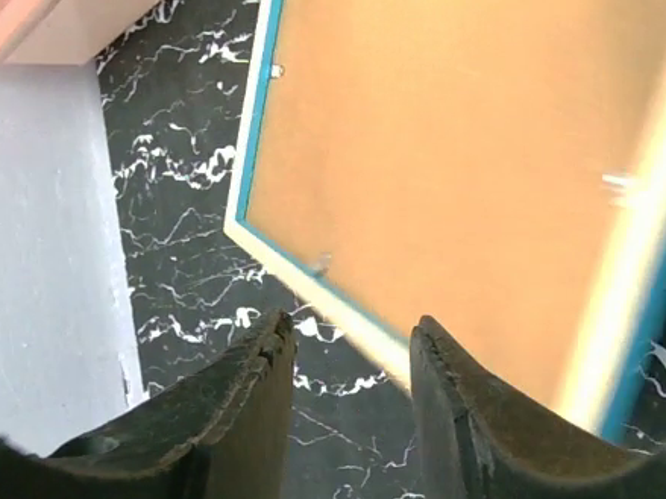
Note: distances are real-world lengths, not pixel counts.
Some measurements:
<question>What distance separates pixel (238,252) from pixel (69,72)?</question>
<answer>~12.1 inches</answer>
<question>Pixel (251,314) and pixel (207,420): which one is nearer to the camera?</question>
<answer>Pretty sure it's pixel (207,420).</answer>
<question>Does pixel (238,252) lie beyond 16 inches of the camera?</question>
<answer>Yes</answer>
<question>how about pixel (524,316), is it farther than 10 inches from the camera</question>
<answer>Yes</answer>
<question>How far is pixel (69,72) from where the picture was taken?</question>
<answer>Close to 26.8 inches.</answer>
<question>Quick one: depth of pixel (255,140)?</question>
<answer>The camera is 19.5 inches from pixel (255,140).</answer>
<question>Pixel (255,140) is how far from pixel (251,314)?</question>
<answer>Around 5.4 inches.</answer>
